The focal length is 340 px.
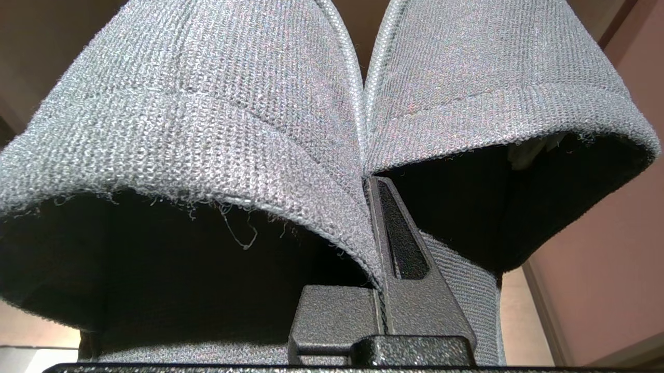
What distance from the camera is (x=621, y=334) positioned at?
1.644 ft

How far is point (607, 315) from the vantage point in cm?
53.0

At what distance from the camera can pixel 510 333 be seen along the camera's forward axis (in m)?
0.667

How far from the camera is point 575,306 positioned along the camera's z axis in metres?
0.594

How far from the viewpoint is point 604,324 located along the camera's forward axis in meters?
0.532
